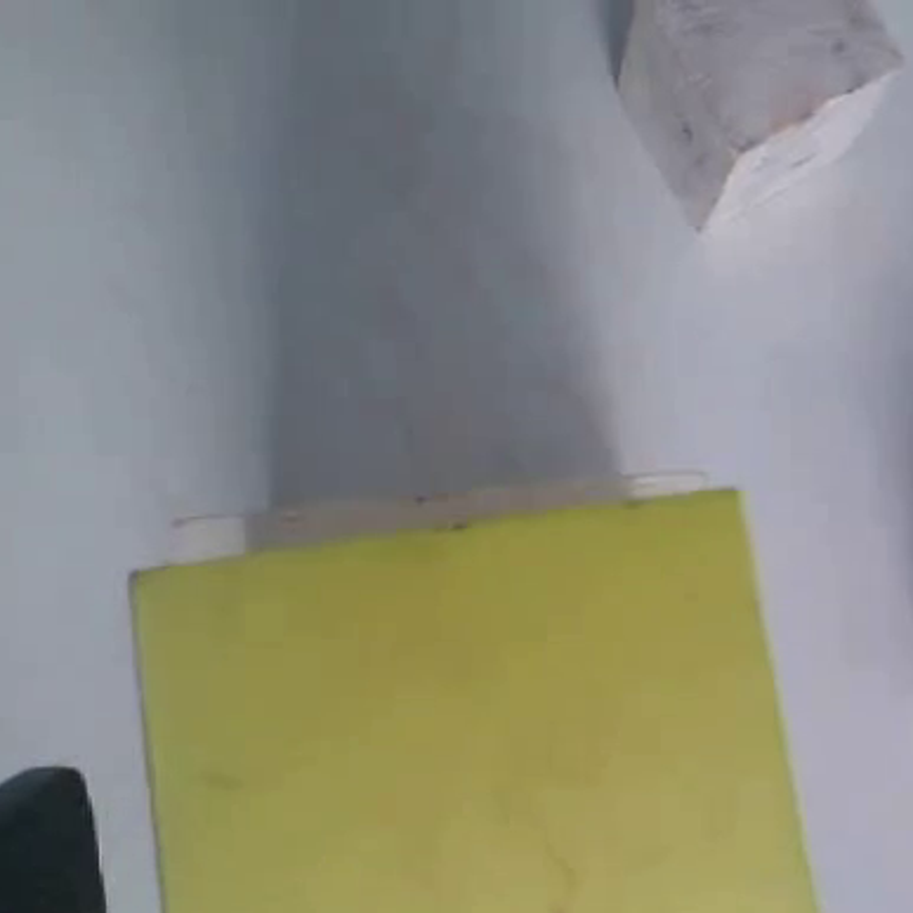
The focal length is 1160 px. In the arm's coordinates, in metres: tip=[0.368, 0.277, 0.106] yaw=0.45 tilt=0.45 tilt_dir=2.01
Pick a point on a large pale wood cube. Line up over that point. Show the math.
Large pale wood cube: pixel (749, 93)
Where the gripper would land: (557, 849)
Gap right in the picture ≈ 0.039 m
Gap up in the picture ≈ 0.129 m
Picture right, in the arm's axes = (cos(yaw), sin(yaw)) = (cos(0.45), sin(0.45)) = (0.900, 0.435)
Picture up, in the arm's axes = (-sin(yaw), cos(yaw)) = (-0.435, 0.900)
Move = gap right × picture right + gap up × picture up = 0.039 × (0.900, 0.435) + 0.129 × (-0.435, 0.900) = (-0.021, 0.133) m
Target = tip + move = (0.368, 0.277) + (-0.021, 0.133) = (0.347, 0.410) m
Distance to move = √((-0.021)² + 0.133²) = 0.135 m
Lined up to begin with (within 0.02 m)? 0.135 ≥ 0.02, so no
